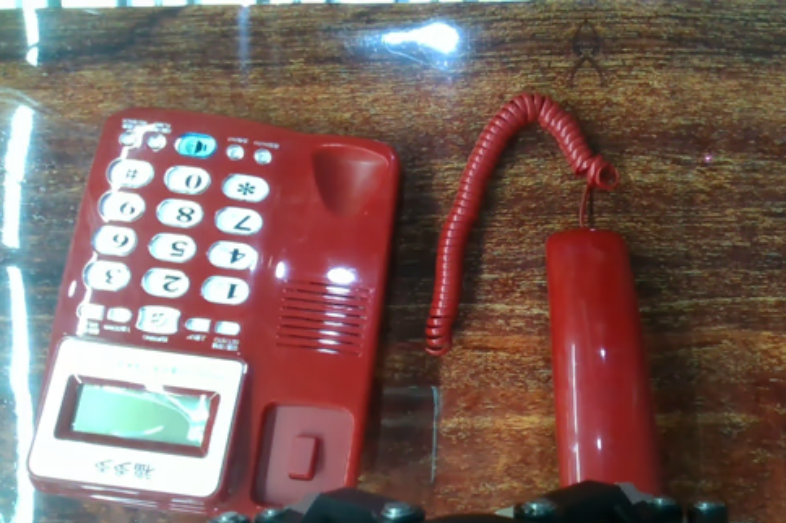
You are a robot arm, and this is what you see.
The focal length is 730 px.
The telephone at column 211, row 351 measures 16.1 cm across.
The distance from the camera to the telephone at column 211, row 351 is 36.9 cm.
The glossy red handset at column 601, row 387 lies at a distance from the telephone at column 211, row 351 of about 19.5 cm.
